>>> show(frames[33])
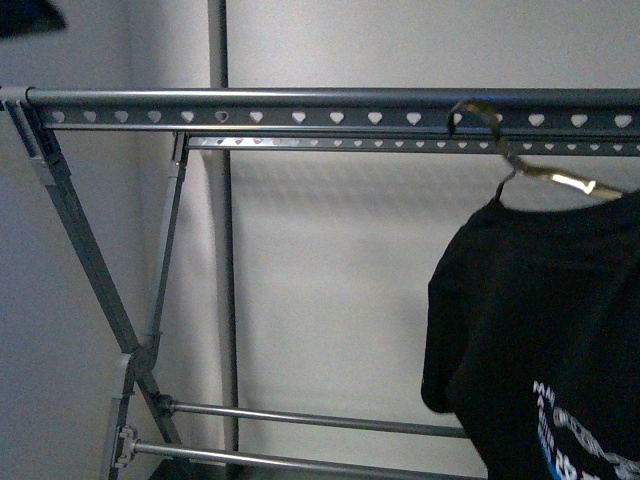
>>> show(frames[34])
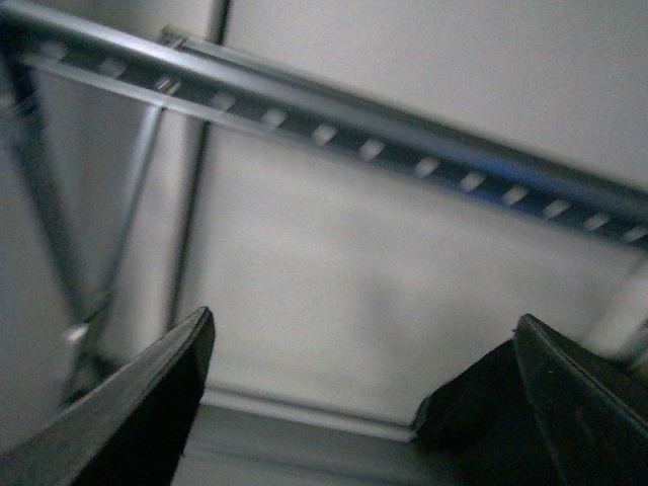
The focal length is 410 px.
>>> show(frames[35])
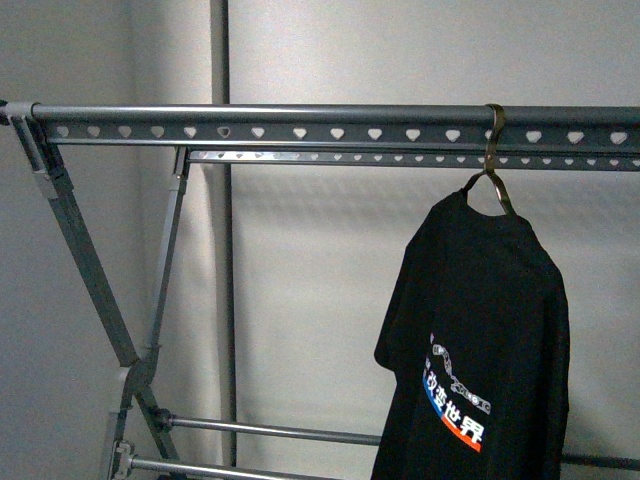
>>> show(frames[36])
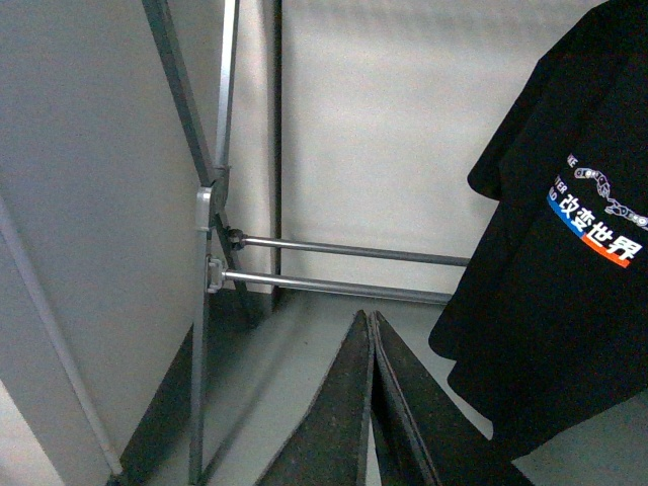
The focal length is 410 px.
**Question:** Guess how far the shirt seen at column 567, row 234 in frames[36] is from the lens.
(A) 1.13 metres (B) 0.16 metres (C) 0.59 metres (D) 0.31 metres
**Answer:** C

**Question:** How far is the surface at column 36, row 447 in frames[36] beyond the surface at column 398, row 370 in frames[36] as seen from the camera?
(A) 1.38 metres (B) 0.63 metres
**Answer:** B

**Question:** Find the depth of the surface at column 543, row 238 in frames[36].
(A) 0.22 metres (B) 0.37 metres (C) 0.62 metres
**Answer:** C

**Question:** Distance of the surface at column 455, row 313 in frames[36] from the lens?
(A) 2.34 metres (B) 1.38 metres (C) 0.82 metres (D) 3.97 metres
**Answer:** C

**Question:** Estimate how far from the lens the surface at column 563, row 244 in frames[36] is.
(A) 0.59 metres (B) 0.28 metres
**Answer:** A

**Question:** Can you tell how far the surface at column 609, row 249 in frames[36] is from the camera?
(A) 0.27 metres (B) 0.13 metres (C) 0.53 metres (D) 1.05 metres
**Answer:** C

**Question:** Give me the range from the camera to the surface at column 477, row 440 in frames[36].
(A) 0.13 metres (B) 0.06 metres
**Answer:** B

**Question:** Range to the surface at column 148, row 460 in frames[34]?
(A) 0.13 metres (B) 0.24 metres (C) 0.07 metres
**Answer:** C

